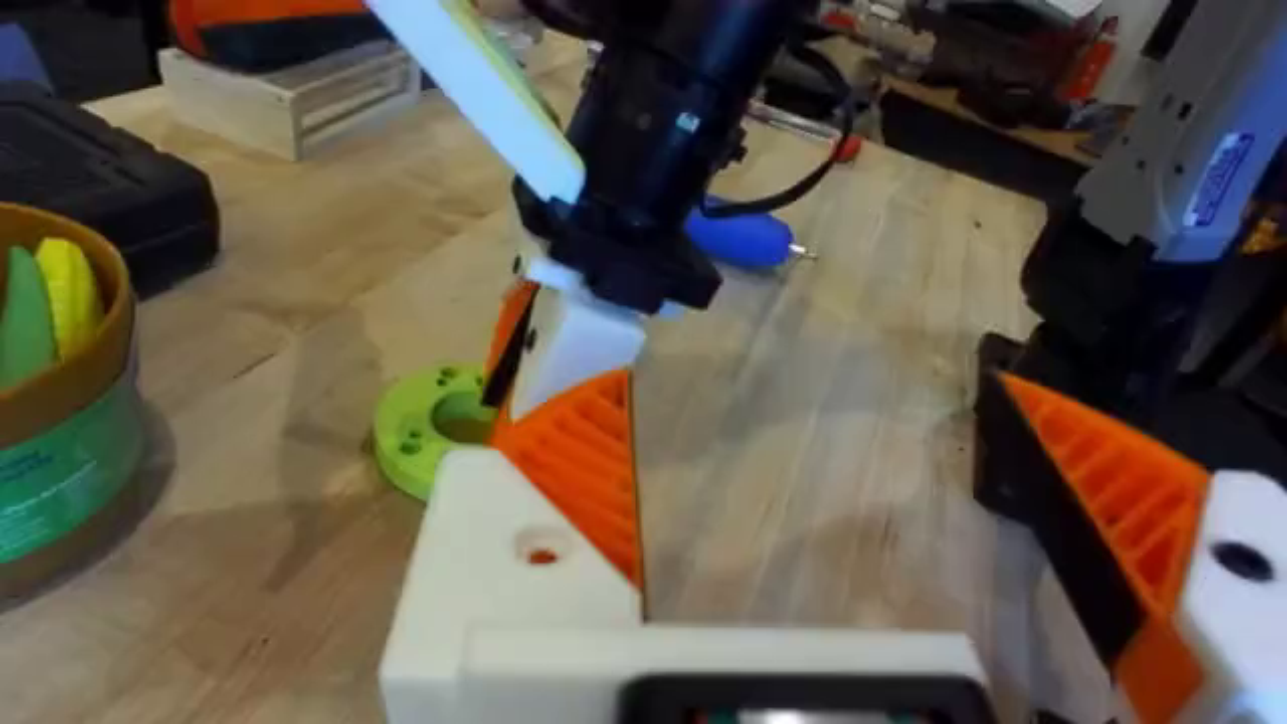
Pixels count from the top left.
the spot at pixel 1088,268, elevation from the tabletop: 12.2 centimetres
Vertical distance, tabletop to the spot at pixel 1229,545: 20.4 centimetres
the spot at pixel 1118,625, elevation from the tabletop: 19.0 centimetres
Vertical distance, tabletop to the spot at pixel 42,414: 8.6 centimetres
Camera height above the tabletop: 27.6 centimetres
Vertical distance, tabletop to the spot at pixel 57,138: 6.0 centimetres
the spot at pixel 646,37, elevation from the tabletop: 21.7 centimetres
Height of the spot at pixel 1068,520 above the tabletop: 19.2 centimetres
